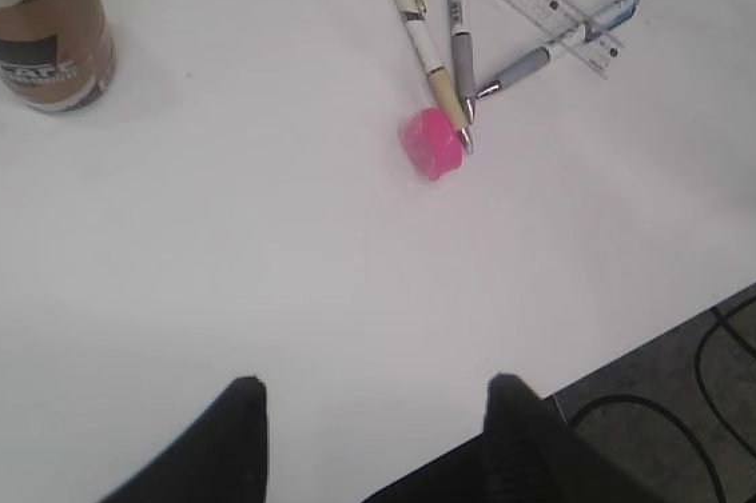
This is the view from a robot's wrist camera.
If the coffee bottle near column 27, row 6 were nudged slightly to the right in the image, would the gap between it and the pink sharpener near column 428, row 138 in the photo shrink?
Yes.
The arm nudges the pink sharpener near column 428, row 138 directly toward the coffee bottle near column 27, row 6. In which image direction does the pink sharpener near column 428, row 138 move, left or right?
Left.
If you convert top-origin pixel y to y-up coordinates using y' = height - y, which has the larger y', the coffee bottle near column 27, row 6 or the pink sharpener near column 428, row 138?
The coffee bottle.
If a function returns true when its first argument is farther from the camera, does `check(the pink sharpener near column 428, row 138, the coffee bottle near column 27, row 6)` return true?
Yes.
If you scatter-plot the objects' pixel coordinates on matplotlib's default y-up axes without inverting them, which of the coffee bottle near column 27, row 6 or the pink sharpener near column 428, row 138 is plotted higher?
The pink sharpener.
